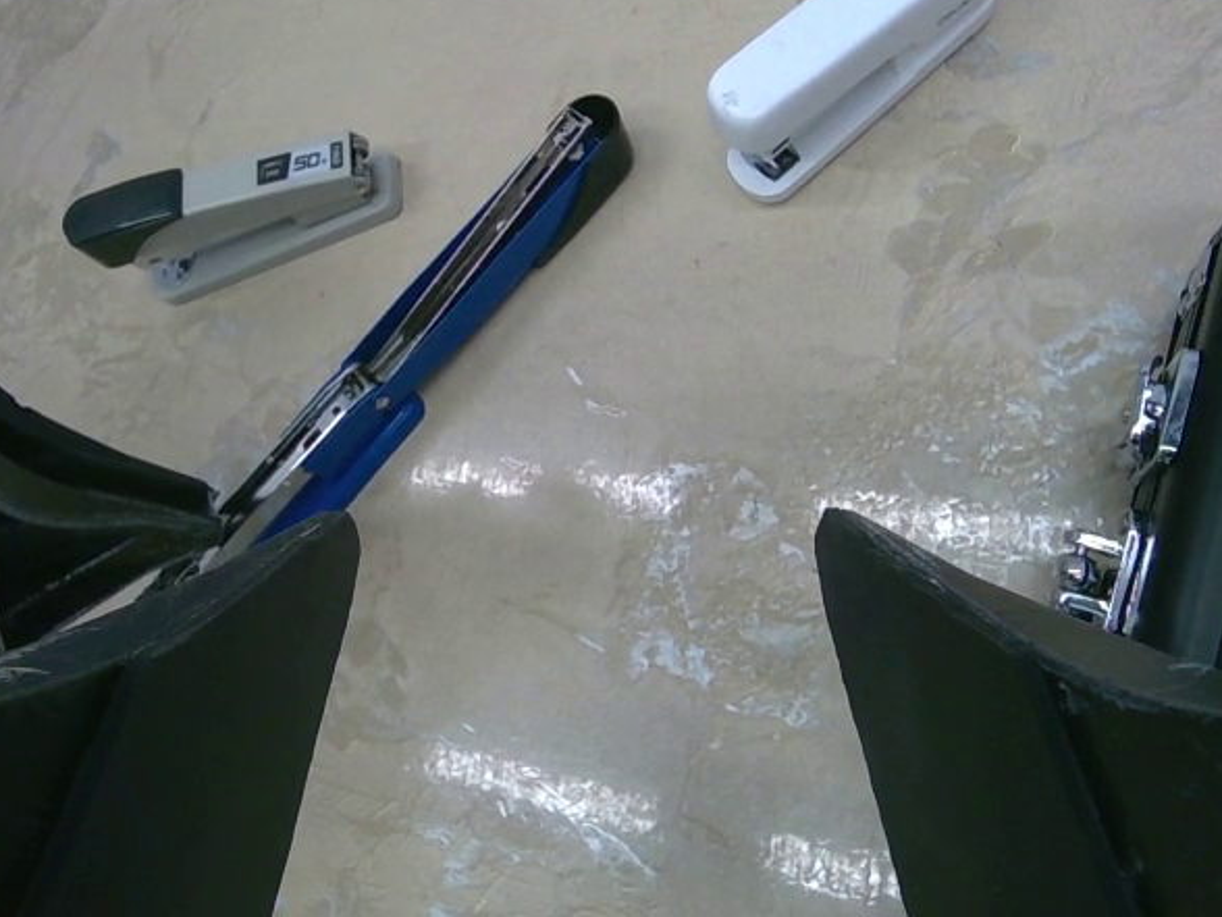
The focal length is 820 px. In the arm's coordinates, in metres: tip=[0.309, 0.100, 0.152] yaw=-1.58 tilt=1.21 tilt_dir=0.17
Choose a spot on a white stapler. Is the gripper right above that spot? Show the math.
White stapler: pixel (857, 44)
Where the gripper would land: (760, 597)
Offset right in the image ~ 0.052 m
Offset up in the image ~ 0.161 m
Image right, in the arm's axes = (cos(yaw), sin(yaw)) = (cos(-1.58), sin(-1.58)) = (-0.009, -1.000)
Image up, in the arm's axes = (-sin(yaw), cos(yaw)) = (1.000, -0.009)
Move = offset right * image right + offset up * image up = 0.052 * (-0.009, -1.000) + 0.161 * (1.000, -0.009) = (0.161, -0.053) m
Target = tip + move = (0.309, 0.100) + (0.161, -0.053) = (0.470, 0.047) m
Distance to move = sqrt(0.161**2 + (-0.053)**2) = 0.169 m
Lined up (within 0.02 m)? 0.169 >= 0.02, so no
